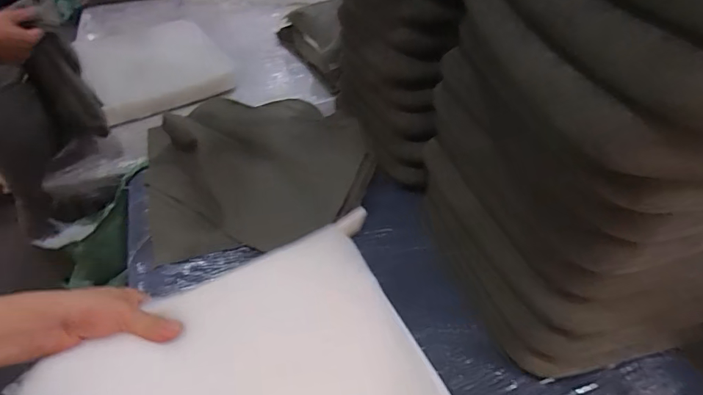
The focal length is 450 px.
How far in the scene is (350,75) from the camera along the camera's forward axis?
1.140 m

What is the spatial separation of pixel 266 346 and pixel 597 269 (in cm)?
42.4

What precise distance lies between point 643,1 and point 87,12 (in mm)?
2030

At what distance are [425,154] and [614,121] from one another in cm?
51.5

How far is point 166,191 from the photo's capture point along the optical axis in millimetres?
987

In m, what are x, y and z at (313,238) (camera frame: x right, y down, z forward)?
(-0.051, 0.053, 0.575)

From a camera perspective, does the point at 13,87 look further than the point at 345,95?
No

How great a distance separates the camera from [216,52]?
1438 millimetres

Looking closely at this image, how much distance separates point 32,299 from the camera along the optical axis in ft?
1.410

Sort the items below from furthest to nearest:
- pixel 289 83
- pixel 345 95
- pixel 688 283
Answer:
pixel 289 83, pixel 345 95, pixel 688 283

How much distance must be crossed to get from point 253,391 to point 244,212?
0.518m

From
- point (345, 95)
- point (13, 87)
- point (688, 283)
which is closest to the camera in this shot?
point (688, 283)

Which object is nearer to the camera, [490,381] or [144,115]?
[490,381]

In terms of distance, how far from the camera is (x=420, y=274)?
88.9 centimetres

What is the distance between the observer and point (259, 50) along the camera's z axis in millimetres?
1547

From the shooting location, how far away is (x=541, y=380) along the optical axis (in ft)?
2.464

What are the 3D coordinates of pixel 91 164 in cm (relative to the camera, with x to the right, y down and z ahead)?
(-64.4, -8.1, 106.0)

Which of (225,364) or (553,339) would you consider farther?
(553,339)

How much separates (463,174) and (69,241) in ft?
2.986

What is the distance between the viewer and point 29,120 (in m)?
0.953

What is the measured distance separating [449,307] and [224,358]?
465 millimetres

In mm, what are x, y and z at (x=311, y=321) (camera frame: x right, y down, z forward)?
(-49, 145, 526)

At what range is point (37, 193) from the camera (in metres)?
1.038
